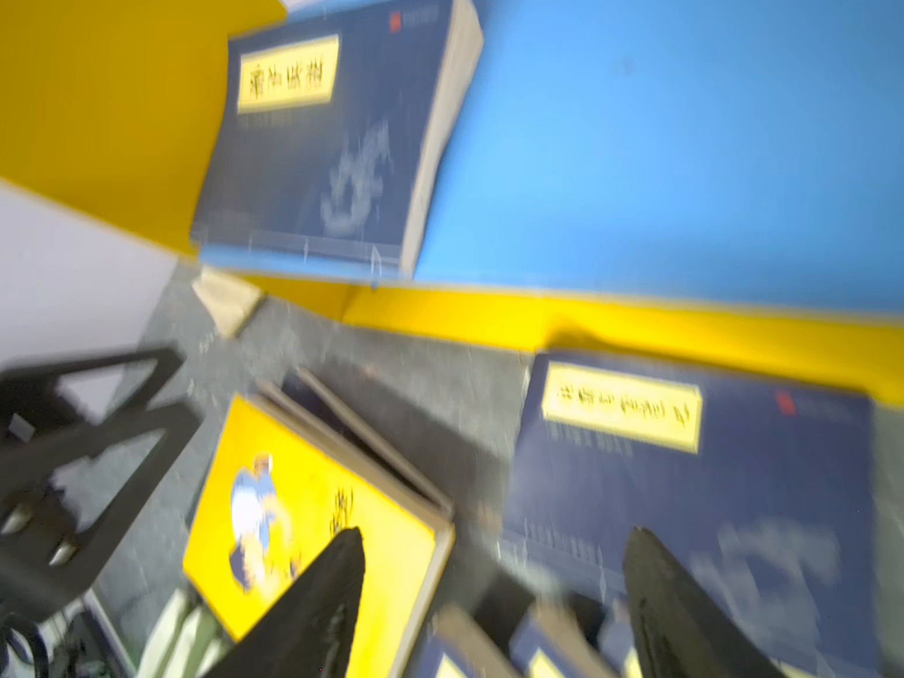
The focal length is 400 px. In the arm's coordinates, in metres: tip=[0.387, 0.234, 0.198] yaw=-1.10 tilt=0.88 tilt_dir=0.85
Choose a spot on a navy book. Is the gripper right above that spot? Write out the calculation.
Navy book: pixel (723, 459)
Spot straight below the gripper: (601, 502)
Gap right in the image ≈ 0.069 m
Gap up in the image ≈ 0.022 m
Image right, in the arm's axes = (cos(yaw), sin(yaw)) = (cos(-1.10), sin(-1.10)) = (0.454, -0.891)
Image up, in the arm's axes = (-sin(yaw), cos(yaw)) = (0.891, 0.454)
Move = gap right × image right + gap up × image up = 0.069 × (0.454, -0.891) + 0.022 × (0.891, 0.454) = (0.051, -0.051) m
New position = tip + move = (0.387, 0.234) + (0.051, -0.051) = (0.438, 0.183) m
Length of the move = √(0.051² + (-0.051)²) = 0.072 m
Lined up (within 0.02 m)? 0.072 ≥ 0.02, so no
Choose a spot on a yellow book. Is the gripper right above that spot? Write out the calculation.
Yellow book: pixel (293, 483)
Spot straight below the gripper: (601, 502)
Gap right in the image ≈ -0.212 m
Gap up in the image ≈ 0.010 m
Image right, in the arm's axes = (cos(yaw), sin(yaw)) = (cos(-1.10), sin(-1.10)) = (0.454, -0.891)
Image up, in the arm's axes = (-sin(yaw), cos(yaw)) = (0.891, 0.454)
Move = gap right × image right + gap up × image up = -0.212 × (0.454, -0.891) + 0.010 × (0.891, 0.454) = (-0.087, 0.193) m
New position = tip + move = (0.387, 0.234) + (-0.087, 0.193) = (0.300, 0.427) m
Length of the move = √((-0.087)² + 0.193²) = 0.212 m
Lined up (within 0.02 m)? 0.212 ≥ 0.02, so no
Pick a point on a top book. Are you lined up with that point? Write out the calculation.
Top book: pixel (347, 85)
Spot straight below the gripper: (601, 502)
Gap right in the image ≈ -0.089 m
Gap up in the image ≈ 0.200 m
Image right, in the arm's axes = (cos(yaw), sin(yaw)) = (cos(-1.10), sin(-1.10)) = (0.454, -0.891)
Image up, in the arm's axes = (-sin(yaw), cos(yaw)) = (0.891, 0.454)
Move = gap right × image right + gap up × image up = -0.089 × (0.454, -0.891) + 0.200 × (0.891, 0.454) = (0.138, 0.170) m
New position = tip + move = (0.387, 0.234) + (0.138, 0.170) = (0.525, 0.404) m
Length of the move = √(0.138² + 0.170²) = 0.219 m
Lined up (within 0.02 m)? 0.219 ≥ 0.02, so no
